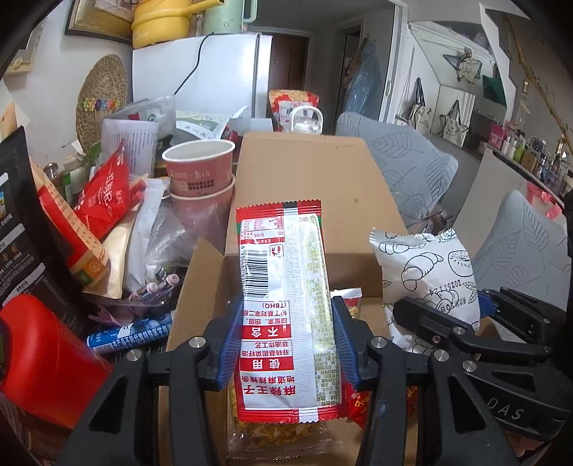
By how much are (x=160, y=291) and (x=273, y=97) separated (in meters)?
0.634

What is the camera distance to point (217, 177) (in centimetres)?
22.3

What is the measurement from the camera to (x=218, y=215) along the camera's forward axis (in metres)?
0.232

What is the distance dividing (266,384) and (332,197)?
0.771 feet

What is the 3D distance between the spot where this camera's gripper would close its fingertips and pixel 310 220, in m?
0.051

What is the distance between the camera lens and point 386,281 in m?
0.125

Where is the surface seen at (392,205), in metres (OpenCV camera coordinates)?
(0.153, -0.053, 0.285)

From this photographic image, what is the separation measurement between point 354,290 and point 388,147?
475 millimetres

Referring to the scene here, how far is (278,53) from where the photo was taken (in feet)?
8.135

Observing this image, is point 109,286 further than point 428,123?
No

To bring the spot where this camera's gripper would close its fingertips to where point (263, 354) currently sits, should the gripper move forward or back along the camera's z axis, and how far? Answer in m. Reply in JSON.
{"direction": "back", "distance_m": 0.032}

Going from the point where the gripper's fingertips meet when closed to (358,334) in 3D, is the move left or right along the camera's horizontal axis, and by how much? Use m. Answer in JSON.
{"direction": "right", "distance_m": 0.030}

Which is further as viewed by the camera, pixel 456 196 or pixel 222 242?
pixel 456 196

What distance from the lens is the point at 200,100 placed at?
1.991ft

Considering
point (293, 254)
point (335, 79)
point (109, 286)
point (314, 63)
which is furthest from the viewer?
point (314, 63)

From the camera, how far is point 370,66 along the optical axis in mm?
1351

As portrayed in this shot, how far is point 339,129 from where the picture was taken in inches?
25.24

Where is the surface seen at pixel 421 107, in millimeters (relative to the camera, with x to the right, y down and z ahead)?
(1146, -1136, 1329)

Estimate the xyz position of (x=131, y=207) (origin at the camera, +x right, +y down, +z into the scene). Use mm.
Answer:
(-198, -45, 229)

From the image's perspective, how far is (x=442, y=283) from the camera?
10.0 centimetres

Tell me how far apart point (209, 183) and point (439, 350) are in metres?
0.236

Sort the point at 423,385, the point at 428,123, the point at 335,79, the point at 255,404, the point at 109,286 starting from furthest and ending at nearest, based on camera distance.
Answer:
the point at 335,79, the point at 428,123, the point at 109,286, the point at 255,404, the point at 423,385

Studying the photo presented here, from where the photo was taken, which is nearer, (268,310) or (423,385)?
(423,385)

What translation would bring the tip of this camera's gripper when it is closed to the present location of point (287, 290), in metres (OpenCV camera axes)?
(0.001, -0.009, -0.016)

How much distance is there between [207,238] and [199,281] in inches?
2.50

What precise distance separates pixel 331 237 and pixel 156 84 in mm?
780

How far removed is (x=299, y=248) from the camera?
12.7cm
